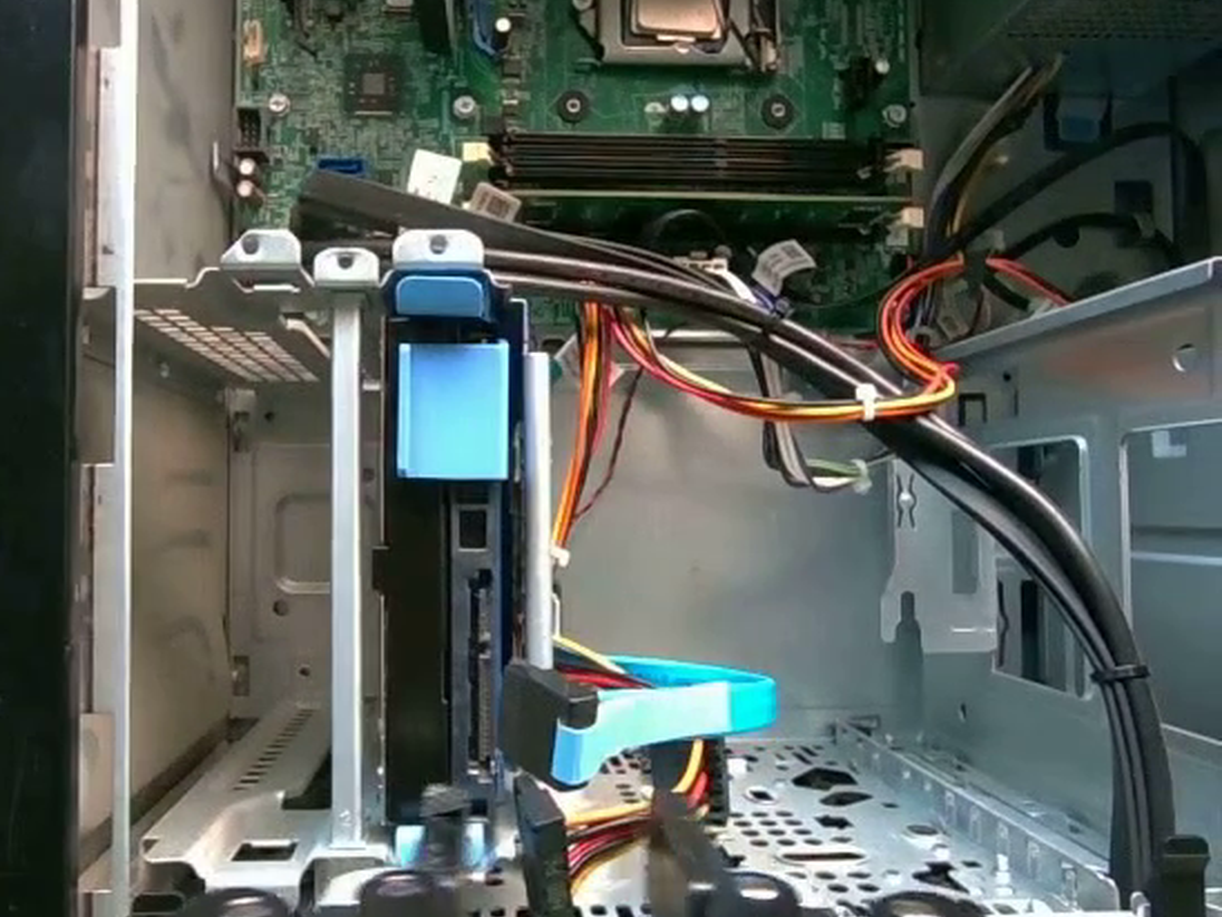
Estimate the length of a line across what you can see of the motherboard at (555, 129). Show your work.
Physical size ≈ 24.2 cm
Edges: (237, 129), (913, 129)
Size in pixels = 913 − 237 = 676 px
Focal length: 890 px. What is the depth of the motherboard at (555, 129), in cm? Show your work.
Depth = focal length × physical size / size in pixels = 890 × 24.2 / 676 = 31.9 cm
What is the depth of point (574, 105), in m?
0.315
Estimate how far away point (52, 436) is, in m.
0.149
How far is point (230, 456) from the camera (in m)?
0.321
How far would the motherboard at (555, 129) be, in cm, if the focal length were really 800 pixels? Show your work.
Depth = focal length × physical size / size in pixels = 800 × 24.2 / 676 = 28.6 cm
